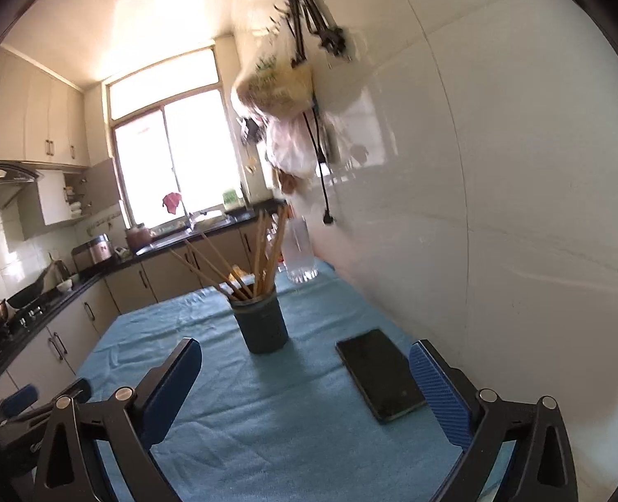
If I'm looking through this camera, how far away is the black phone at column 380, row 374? roughly 27.9 centimetres
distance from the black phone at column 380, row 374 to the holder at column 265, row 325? roughly 18.7 centimetres
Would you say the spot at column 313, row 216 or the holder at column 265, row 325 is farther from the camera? the spot at column 313, row 216
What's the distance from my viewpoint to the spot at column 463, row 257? roughly 35.0 centimetres
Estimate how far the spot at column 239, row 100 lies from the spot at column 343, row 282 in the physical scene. roughly 62.5 centimetres
